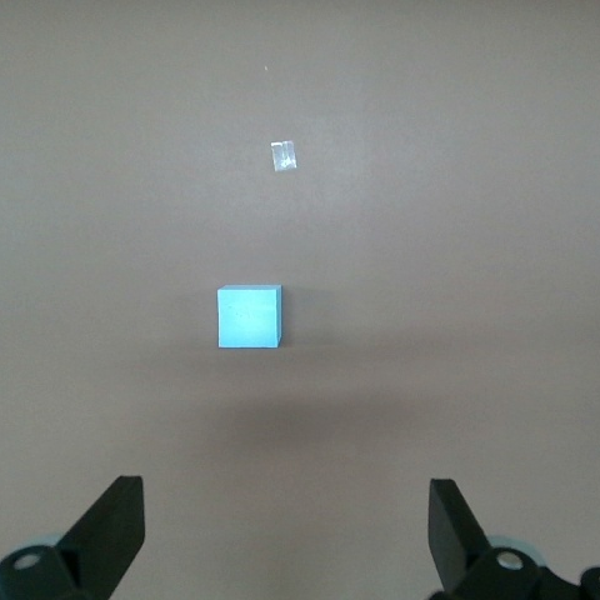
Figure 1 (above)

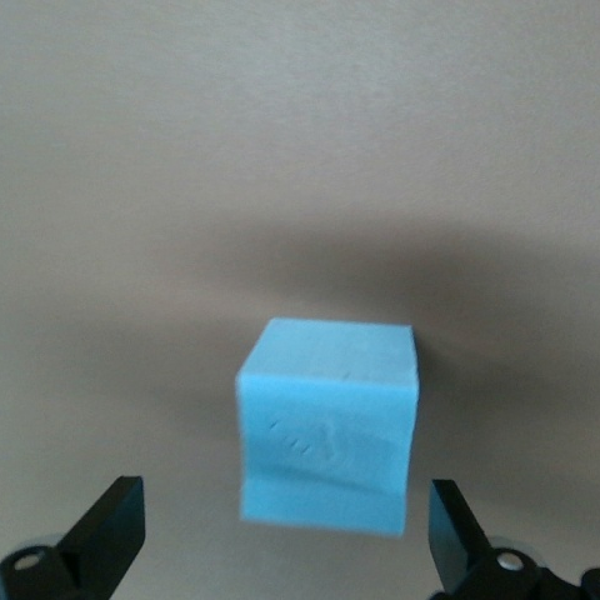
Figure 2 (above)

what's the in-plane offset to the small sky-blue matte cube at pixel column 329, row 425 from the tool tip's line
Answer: Right by 0.014 m, up by 0.025 m.
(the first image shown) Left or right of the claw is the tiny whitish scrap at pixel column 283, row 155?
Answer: Left.
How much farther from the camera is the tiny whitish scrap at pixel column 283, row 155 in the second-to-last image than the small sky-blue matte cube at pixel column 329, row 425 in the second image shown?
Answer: 0.367 m.
